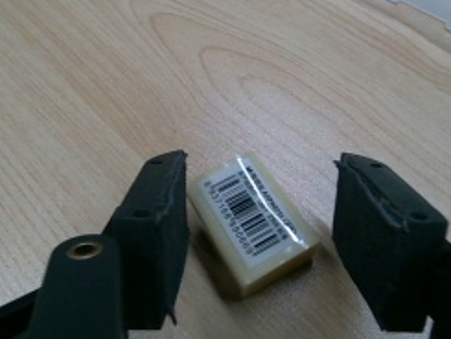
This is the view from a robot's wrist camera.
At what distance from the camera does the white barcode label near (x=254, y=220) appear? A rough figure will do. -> 4 inches
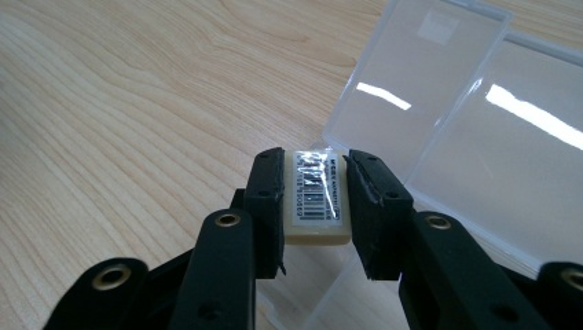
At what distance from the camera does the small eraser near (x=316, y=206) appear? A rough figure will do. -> 4 inches
